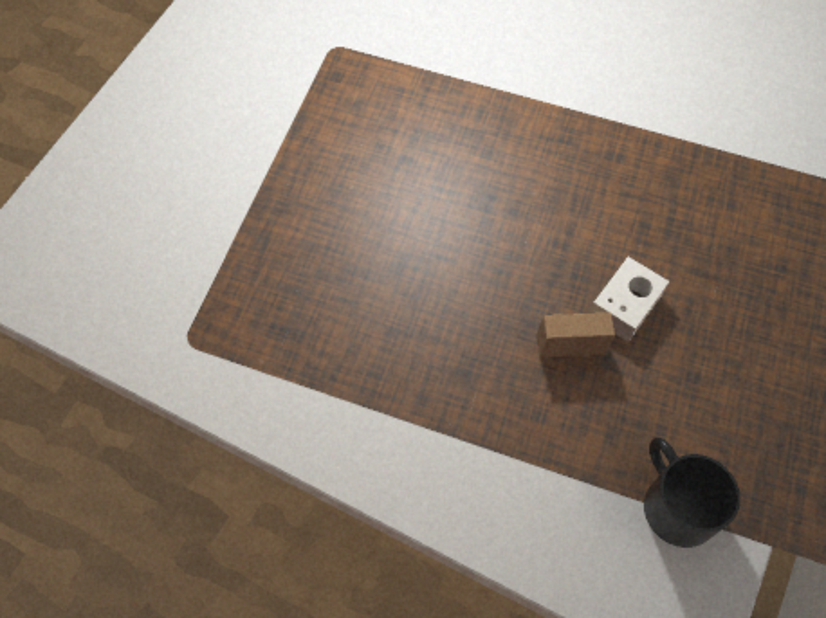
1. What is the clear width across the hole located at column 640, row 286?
25 millimetres
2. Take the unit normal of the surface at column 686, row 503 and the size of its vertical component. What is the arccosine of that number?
0 deg
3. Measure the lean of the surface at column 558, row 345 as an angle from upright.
2 deg
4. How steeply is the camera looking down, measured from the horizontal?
63 deg
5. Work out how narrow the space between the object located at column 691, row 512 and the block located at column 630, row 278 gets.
116 millimetres
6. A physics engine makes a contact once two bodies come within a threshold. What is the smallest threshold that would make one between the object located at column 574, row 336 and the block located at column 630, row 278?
8 millimetres
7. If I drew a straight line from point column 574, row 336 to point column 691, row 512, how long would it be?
196 millimetres
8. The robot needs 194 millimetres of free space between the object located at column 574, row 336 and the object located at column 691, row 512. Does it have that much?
no
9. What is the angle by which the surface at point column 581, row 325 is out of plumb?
90 deg
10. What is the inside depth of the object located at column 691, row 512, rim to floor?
53 millimetres
